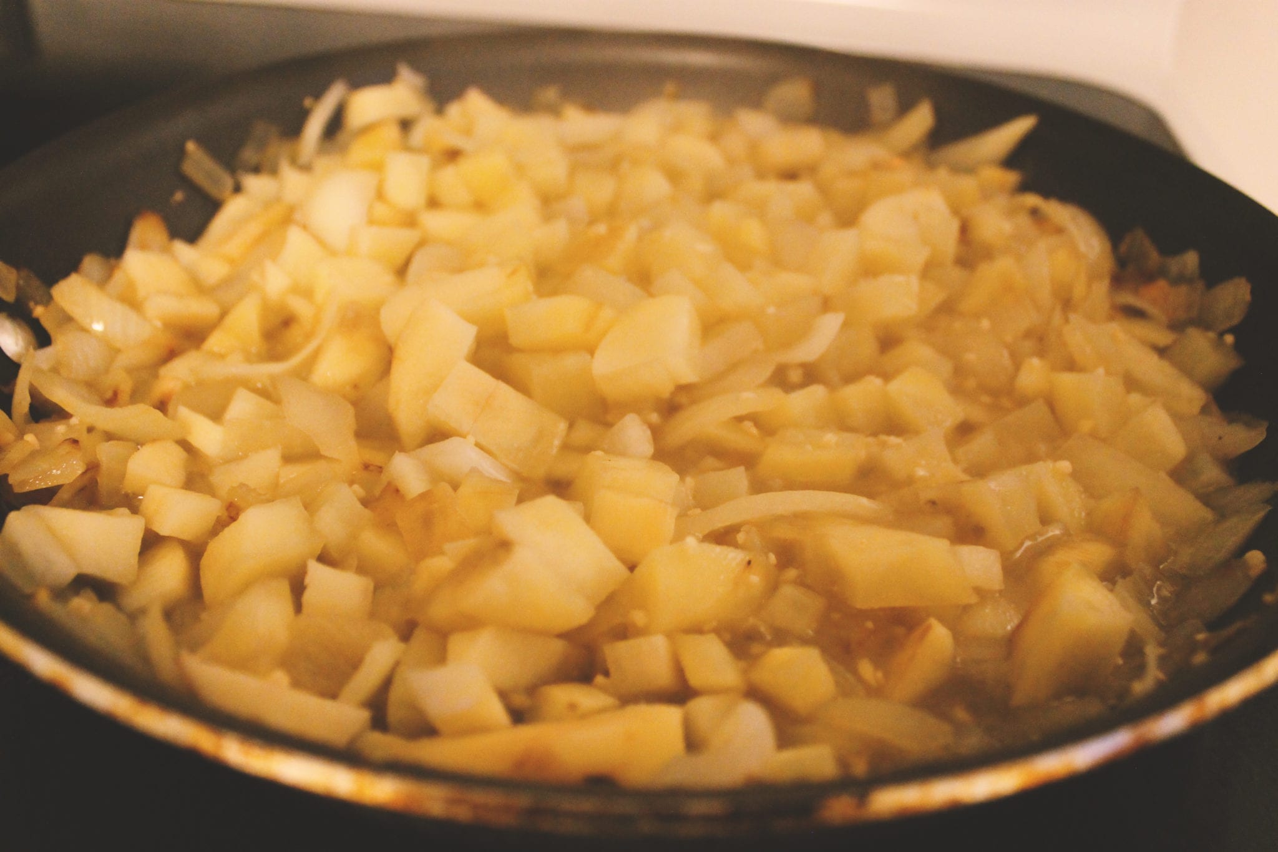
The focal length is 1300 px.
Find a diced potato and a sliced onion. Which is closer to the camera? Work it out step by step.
Diced potato: pixel (553, 748), depth ≈ 22.0 cm
Sliced onion: pixel (780, 506), depth ≈ 27.9 cm
Compare the depths: 22.0 < 27.9
Closer to the camera: diced potato
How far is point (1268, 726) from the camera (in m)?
0.273
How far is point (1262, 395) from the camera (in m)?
0.315
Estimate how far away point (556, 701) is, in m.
0.238
